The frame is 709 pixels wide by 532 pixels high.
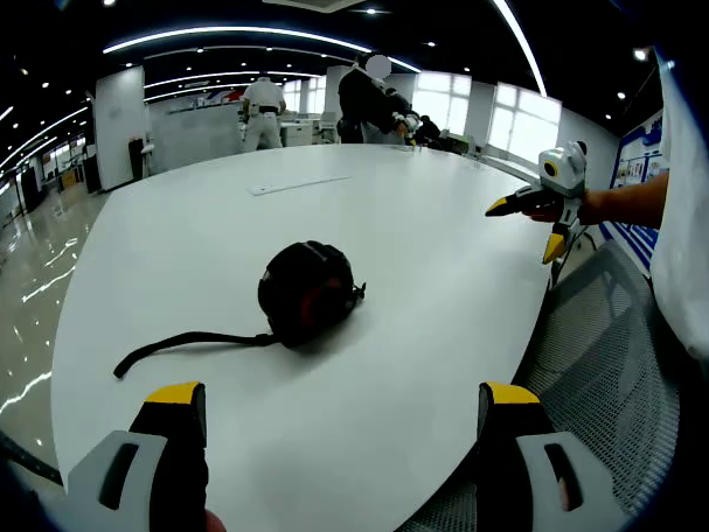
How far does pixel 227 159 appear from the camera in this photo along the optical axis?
0.877m

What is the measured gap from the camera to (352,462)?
5.33 inches

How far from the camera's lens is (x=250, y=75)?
180.46 inches

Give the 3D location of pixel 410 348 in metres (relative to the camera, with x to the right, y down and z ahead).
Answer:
(0.055, 0.081, 0.229)

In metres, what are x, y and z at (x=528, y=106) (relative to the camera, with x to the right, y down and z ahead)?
(3.652, -3.386, 3.391)

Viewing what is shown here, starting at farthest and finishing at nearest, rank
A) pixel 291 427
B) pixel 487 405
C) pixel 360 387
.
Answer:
pixel 360 387
pixel 291 427
pixel 487 405

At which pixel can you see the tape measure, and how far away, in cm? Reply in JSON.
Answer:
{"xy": [307, 292], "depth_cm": 18.5}

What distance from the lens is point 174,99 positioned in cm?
367.9

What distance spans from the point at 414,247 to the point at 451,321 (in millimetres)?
158

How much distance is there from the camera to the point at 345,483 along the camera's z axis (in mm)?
121

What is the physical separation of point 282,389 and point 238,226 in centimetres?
30.8

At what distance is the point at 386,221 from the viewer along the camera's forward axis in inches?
18.26

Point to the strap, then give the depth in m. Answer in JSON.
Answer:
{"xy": [188, 341], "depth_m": 0.182}

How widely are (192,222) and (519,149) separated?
5729mm

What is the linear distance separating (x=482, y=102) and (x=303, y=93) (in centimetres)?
477.6

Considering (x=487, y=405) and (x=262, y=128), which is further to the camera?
(x=262, y=128)

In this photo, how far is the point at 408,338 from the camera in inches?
9.41

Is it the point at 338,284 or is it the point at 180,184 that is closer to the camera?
the point at 338,284

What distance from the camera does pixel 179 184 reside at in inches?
23.51
